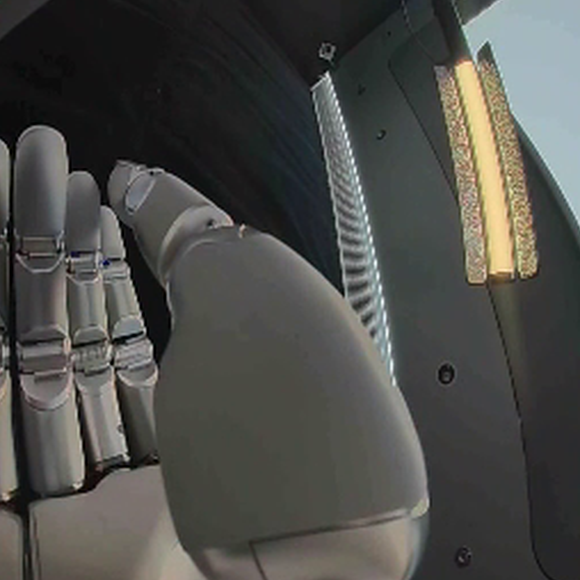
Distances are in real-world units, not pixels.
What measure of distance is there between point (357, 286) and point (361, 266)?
127mm

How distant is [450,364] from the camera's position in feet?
5.418

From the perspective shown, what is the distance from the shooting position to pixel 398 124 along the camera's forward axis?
2344 millimetres

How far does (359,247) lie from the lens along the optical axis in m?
2.307

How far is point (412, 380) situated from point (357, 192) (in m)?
1.248

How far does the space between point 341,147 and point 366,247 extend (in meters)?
0.894

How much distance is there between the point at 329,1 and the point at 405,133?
1363 millimetres

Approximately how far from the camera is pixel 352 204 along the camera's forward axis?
8.057ft

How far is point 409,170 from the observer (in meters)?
2.177

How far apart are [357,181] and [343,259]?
1.802 ft

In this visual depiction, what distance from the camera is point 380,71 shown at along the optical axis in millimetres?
2623

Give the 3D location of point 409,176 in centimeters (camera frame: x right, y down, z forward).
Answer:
(89.3, -62.8, 216.7)

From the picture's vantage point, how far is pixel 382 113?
97.98 inches

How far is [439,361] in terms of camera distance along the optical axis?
1.696 metres

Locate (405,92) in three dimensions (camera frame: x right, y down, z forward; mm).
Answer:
(1032, -1263, 2365)

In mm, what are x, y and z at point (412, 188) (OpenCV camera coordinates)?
(887, -552, 2130)

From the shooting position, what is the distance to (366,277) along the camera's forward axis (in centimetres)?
218.8

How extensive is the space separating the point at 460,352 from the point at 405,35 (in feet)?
7.452
